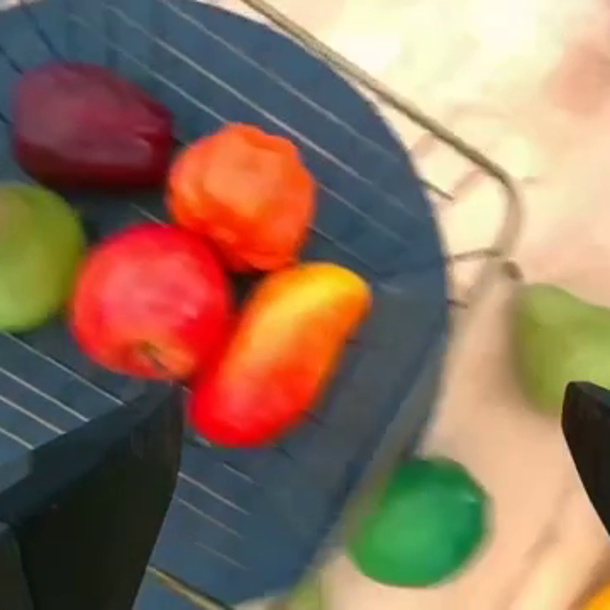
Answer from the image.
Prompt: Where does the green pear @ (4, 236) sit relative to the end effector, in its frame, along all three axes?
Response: 15.6 centimetres to the left, 0.2 centimetres up, 14.8 centimetres forward

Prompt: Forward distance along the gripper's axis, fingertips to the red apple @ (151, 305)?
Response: approximately 14.8 centimetres

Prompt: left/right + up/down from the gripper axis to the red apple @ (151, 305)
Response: 9.2 centimetres to the left, 3.1 centimetres down

